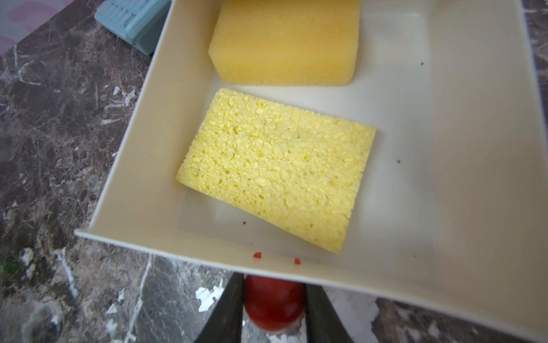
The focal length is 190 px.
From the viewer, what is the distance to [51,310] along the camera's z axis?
151 millimetres

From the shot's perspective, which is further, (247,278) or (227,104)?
(227,104)

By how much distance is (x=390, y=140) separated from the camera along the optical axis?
141mm

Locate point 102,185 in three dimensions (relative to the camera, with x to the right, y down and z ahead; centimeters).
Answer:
(-15.6, 1.1, 17.6)

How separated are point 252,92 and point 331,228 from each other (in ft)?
0.407

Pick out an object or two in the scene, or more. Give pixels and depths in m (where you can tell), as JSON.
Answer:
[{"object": "thicker orange-yellow sponge", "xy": [284, 41], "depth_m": 0.143}, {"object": "open bottom drawer", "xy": [445, 142]}]

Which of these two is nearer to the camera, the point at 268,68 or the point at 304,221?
the point at 304,221

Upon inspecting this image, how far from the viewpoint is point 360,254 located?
125 mm

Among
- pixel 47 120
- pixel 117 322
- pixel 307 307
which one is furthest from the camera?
pixel 47 120

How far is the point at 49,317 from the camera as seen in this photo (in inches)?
5.91

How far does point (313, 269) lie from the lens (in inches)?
3.98

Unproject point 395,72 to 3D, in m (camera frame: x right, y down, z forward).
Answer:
(0.100, -0.075, 0.154)

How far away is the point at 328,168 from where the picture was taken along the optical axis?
13.4cm

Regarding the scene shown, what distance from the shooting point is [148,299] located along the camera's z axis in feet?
0.462

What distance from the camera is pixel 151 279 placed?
144 millimetres

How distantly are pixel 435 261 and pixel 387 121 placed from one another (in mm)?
91

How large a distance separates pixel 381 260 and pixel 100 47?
35.9 cm

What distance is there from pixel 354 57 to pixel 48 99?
1.088ft
